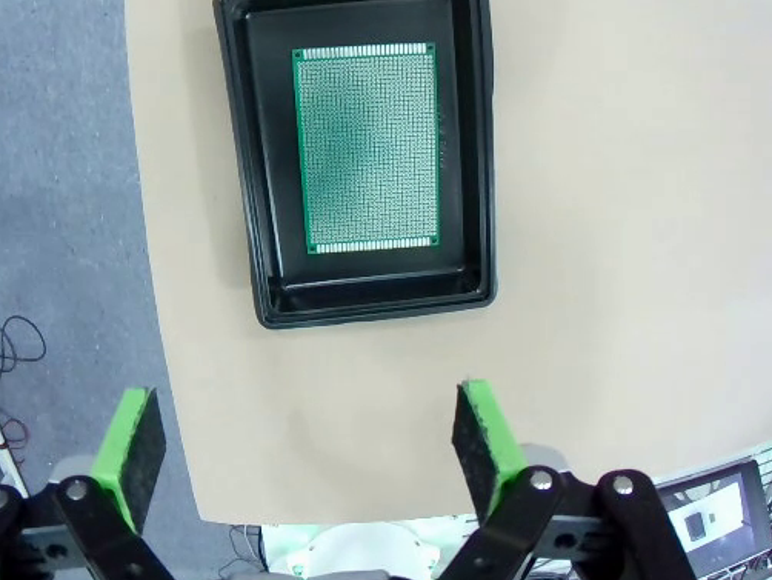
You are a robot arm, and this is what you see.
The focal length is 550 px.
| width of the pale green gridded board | 0.079m. |
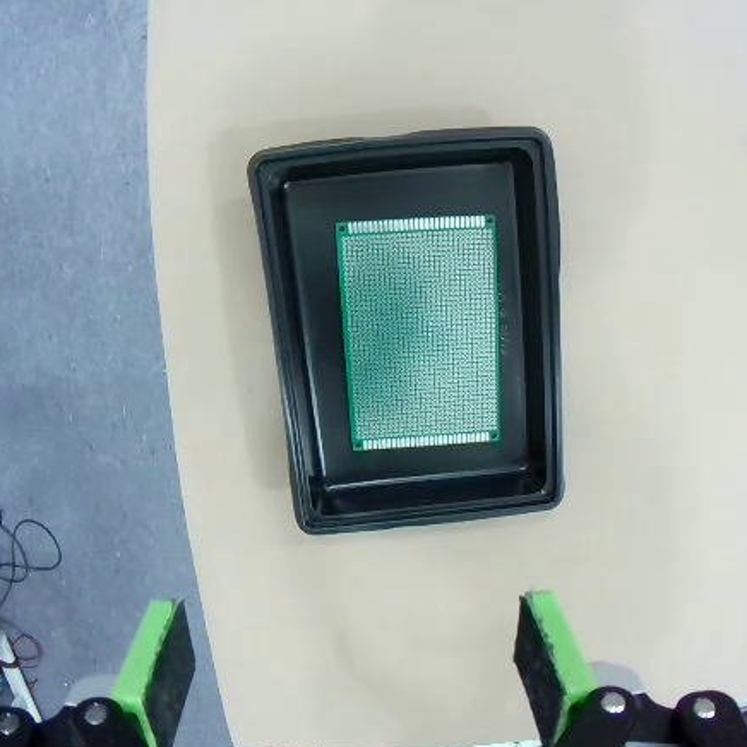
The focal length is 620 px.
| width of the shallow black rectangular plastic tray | 0.134m. |
